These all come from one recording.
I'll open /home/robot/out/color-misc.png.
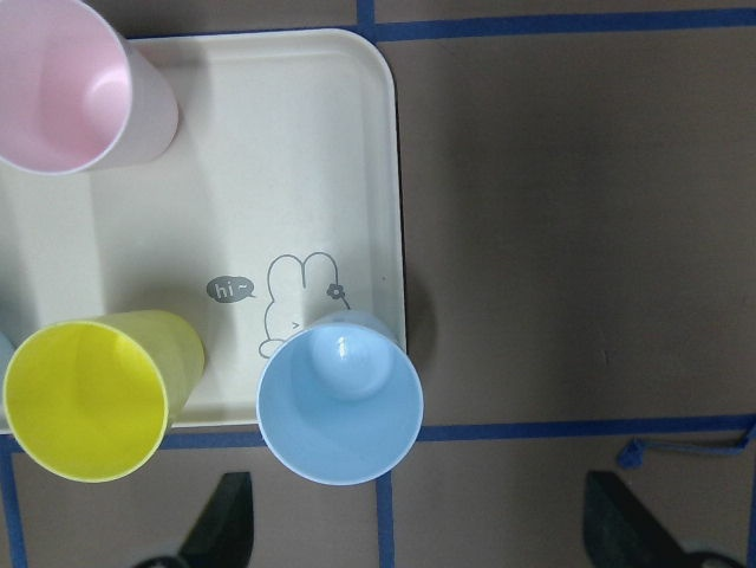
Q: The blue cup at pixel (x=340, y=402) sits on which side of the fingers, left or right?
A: Left
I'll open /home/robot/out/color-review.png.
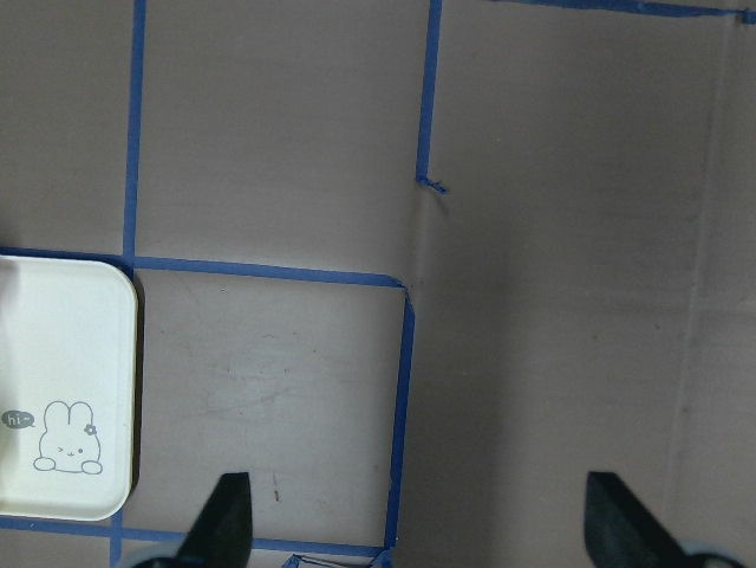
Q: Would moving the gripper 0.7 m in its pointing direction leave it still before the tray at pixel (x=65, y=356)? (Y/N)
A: N
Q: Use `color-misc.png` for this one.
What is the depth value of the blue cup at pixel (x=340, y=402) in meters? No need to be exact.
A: 0.33 m
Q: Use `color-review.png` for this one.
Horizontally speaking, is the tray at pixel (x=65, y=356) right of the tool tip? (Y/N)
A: N
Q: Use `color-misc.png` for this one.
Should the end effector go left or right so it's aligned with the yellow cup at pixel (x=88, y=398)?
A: Left
